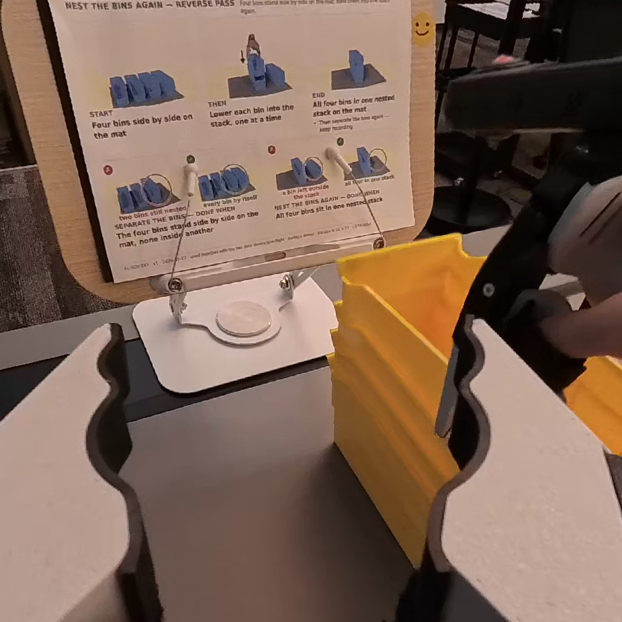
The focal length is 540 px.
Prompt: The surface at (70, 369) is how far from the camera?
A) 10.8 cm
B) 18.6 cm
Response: A) 10.8 cm

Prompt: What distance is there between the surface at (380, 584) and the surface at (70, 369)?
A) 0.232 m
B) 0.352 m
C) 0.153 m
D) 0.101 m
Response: B) 0.352 m

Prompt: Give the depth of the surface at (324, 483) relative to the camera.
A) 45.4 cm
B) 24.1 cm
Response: A) 45.4 cm

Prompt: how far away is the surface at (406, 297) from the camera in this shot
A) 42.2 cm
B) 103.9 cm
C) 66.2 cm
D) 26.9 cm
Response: A) 42.2 cm

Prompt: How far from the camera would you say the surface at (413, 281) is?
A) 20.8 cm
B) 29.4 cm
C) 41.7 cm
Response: C) 41.7 cm

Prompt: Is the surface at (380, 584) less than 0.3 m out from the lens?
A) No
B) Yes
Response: A) No

